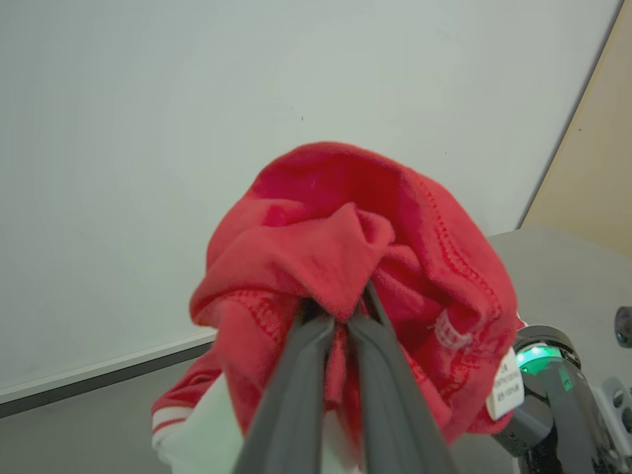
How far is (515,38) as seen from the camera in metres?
0.919

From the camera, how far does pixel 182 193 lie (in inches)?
24.69

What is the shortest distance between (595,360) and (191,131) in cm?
83.0

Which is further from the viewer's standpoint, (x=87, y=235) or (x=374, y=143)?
(x=374, y=143)

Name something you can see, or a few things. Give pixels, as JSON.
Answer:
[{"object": "green-lit ring", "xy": [535, 358]}]

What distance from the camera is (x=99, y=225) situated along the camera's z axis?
568 mm

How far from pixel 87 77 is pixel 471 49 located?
93.3 centimetres

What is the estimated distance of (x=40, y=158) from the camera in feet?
1.599

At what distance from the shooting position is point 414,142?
93.3cm

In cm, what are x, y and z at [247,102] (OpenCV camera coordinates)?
(-12.8, -25.6, 62.5)

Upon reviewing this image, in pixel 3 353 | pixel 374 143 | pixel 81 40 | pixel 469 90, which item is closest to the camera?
pixel 81 40

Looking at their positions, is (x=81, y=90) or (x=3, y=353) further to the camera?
(x=3, y=353)

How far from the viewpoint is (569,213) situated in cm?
121.1

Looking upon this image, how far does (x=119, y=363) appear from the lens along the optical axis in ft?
2.271

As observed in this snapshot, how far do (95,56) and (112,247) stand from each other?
0.309 m

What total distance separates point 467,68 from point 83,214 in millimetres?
1019

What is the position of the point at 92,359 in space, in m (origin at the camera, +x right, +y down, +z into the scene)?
(-0.459, 0.253, 0.657)

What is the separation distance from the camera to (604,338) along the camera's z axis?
57.9cm
